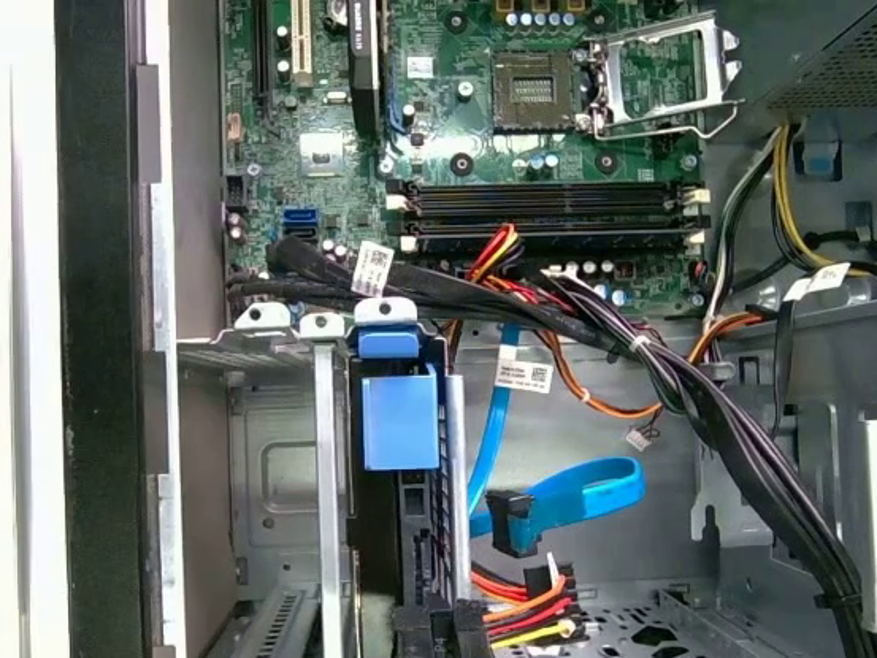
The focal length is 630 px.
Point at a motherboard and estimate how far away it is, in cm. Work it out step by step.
Position in the image: (406, 126)
Endpoints: (225, 157), (700, 157)
Size in the image = 700 − 225 = 475 px
Real size ≈ 24.2 cm
Depth = focal length × real size ÷ size in the image = 630 × 24.2 ÷ 475 = 32.1 cm
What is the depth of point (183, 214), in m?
0.248
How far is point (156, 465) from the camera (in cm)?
16.2
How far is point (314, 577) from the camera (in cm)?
32.4
